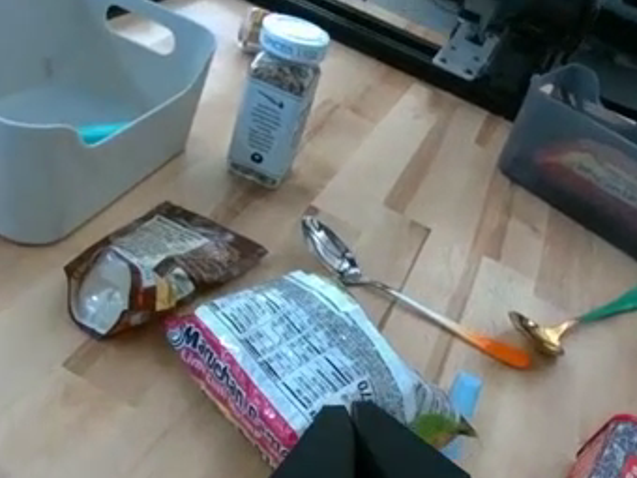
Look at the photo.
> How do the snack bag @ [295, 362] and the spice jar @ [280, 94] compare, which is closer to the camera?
snack bag
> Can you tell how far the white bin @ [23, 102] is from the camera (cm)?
43.8
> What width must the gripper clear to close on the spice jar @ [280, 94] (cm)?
4.6
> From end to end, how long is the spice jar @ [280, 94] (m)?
0.110
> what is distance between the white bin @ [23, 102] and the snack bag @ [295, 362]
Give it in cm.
31.5
